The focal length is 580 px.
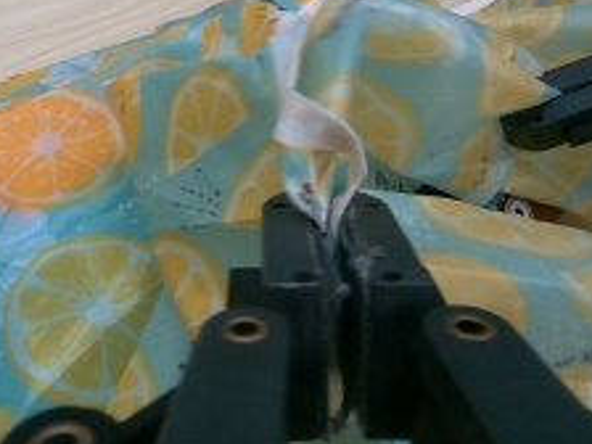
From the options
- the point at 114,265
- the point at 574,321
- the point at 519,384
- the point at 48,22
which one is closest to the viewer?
the point at 519,384

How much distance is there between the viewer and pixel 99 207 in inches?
7.29

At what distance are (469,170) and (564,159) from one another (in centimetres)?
4.6

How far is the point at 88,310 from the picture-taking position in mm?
168

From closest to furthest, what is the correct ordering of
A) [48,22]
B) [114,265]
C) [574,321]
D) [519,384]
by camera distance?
[519,384], [574,321], [114,265], [48,22]

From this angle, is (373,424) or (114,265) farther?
(114,265)

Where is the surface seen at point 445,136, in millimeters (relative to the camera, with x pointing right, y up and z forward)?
(49, 28, 189)

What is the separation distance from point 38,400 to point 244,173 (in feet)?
0.27

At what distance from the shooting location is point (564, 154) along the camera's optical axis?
8.69 inches

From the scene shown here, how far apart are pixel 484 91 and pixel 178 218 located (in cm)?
10.7

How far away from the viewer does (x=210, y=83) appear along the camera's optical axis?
0.543 ft

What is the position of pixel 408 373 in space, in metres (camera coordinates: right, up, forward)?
(0.015, -0.021, 0.079)

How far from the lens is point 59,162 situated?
187 mm

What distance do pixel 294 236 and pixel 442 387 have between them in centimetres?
3.7

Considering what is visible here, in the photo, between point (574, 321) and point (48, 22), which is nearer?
point (574, 321)

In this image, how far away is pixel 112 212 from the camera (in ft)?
0.61

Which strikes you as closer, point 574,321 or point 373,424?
point 373,424

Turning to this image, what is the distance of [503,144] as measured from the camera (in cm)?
20.7

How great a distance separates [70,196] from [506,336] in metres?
0.15

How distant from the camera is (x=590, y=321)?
0.15m

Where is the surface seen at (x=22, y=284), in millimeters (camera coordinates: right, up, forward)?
(-80, -18, 166)

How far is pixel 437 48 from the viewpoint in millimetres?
176
